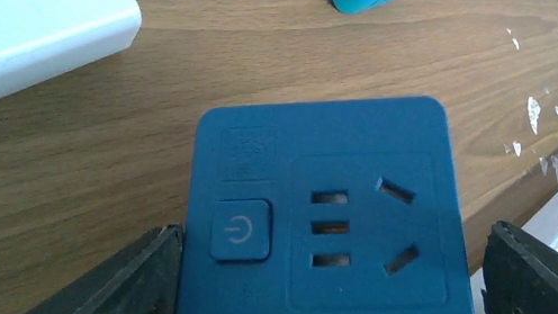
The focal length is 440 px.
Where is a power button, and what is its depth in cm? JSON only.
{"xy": [240, 222], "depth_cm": 8.6}
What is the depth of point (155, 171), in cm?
14.0
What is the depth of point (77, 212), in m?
0.12
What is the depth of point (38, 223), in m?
0.12
